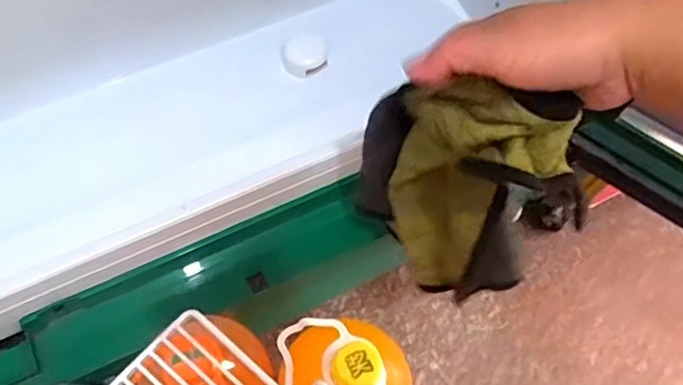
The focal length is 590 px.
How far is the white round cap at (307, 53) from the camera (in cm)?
56.2
